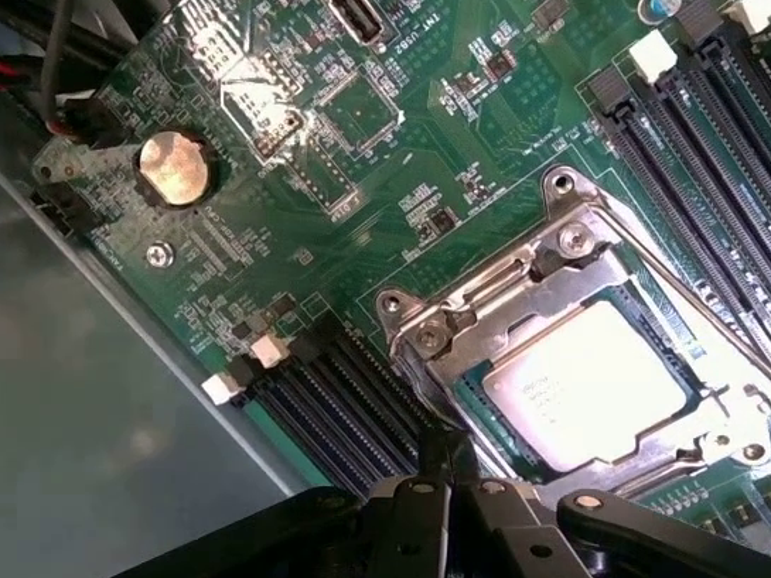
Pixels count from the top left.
What's the straight distance from the cpu at pixel (x=589, y=382) over to the green motherboard at pixel (x=276, y=115)? 0.110m.
What does the cpu at pixel (x=589, y=382) measure across? 0.043m.
